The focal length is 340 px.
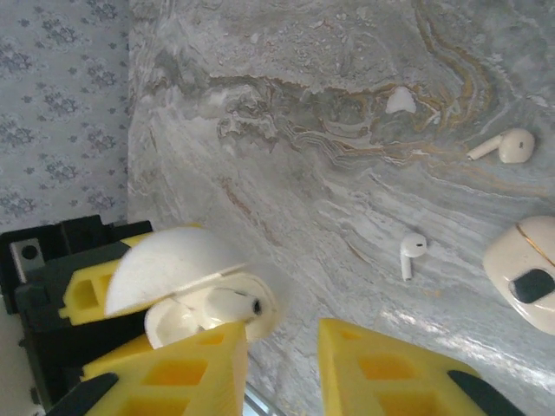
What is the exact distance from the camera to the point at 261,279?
9.8cm

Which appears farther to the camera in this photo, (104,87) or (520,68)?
(104,87)

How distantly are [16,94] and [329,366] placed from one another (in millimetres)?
668

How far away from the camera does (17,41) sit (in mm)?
528

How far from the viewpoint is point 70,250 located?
0.505 ft

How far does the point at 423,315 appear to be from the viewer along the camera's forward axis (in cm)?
22.1

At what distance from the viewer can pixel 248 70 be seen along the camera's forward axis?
1.129 feet

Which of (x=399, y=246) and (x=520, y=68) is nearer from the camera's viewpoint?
(x=520, y=68)

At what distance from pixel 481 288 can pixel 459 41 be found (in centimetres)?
14.5

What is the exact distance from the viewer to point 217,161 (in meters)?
0.396

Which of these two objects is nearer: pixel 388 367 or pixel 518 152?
pixel 388 367

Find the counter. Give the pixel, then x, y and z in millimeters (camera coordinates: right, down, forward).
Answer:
(304, 131), at (22, -66, 292)

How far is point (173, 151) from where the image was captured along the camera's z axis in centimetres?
47.9

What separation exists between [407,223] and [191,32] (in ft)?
1.191

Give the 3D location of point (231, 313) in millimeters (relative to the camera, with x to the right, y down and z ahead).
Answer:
(-13, 29, 94)

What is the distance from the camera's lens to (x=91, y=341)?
0.481ft

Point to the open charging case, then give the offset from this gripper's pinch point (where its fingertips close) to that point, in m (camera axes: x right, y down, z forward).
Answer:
(169, 328), offset (-0.036, 0.003, 0.015)

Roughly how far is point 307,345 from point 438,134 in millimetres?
206

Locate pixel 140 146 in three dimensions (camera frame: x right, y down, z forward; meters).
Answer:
(-0.234, -0.105, 0.569)
